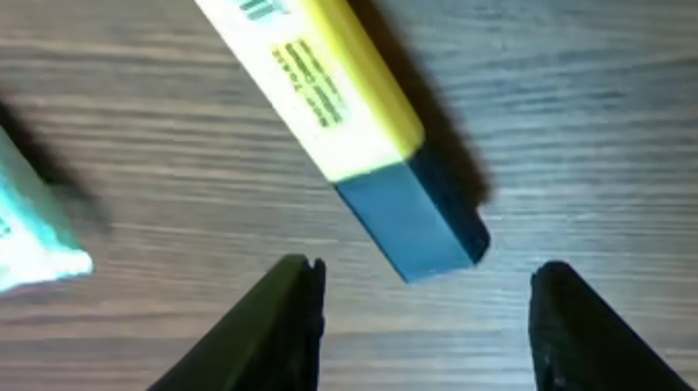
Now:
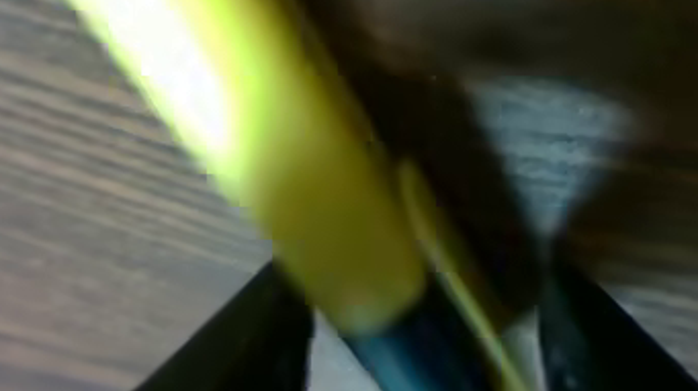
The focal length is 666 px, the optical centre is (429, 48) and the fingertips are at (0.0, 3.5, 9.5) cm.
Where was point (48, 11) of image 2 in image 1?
[165, 64]
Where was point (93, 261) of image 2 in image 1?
[217, 232]
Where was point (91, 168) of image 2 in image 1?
[204, 164]
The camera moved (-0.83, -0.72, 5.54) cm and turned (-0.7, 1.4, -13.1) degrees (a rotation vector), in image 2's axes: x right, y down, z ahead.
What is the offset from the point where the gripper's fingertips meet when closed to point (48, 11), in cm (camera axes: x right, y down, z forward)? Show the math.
Same point in image 1: (165, 64)
Lens distortion: small
Corrected for the turn = (165, 64) rotated by (0.7, -1.4, 13.1) degrees = (150, -7)
Parallax in x = 150 - 48 = 102 px
Pixels from centre = 150 - 429 = -279 px
Depth = (focal length * move right - pixels from centre * move ahead) / parallax = (666 * (-0.83) - (-279) * 5.54) / 102 = (-552.78 - (-1545.66)) / 102 = 992.88 / 102 = 9.7 cm
Right of the camera = (x - centre x) * depth / focal length = (48 - 429) * 9.7 / 666 = -5.5 cm
Down from the camera = (y - centre y) * depth / focal length = (11 - 48) * 9.7 / 666 = -0.5 cm
From the fingertips = (right, down, depth) - fingertips = (-5.5, -0.5, 9.7) - (0.0, 3.5, 9.5) = (-5.5, -4.0, 0.2) cm
Would the fingertips close on that exact spot? no
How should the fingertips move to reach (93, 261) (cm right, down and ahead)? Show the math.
Same point in image 1: (217, 232)
Lens distortion: small
Corrected for the turn = (217, 232) rotated by (0.7, -1.4, 13.1) degrees = (164, 170)
Parallax in y = 170 - 261 = -91 px
Pixels from centre = 170 - 48 = 122 px
Depth = (focal length * move down - pixels from centre * move ahead) / parallax = (666 * (-0.72) - 122 * 5.54) / (-91) = (-479.52 - 675.88) / (-91) = -1155.4 / (-91) = 12.7 cm
Right of the camera = (x - centre x) * depth / focal length = (93 - 429) * 12.7 / 666 = -6.4 cm
Down from the camera = (y - centre y) * depth / focal length = (261 - 48) * 12.7 / 666 = 4.1 cm
From the fingertips = (right, down, depth) - fingertips = (-6.4, 4.1, 12.7) - (0.0, 3.5, 9.5) = (-6.4, 0.6, 3.2) cm
Would the fingertips close on that exact spot? no
